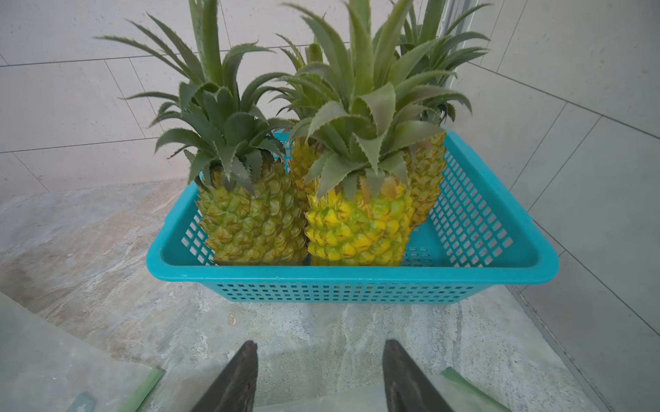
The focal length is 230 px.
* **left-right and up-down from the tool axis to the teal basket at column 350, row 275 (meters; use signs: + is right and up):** [0.023, -0.033]
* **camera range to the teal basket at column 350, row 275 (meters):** 0.186
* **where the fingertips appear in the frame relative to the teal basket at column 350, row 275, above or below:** below
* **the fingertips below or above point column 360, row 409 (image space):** above
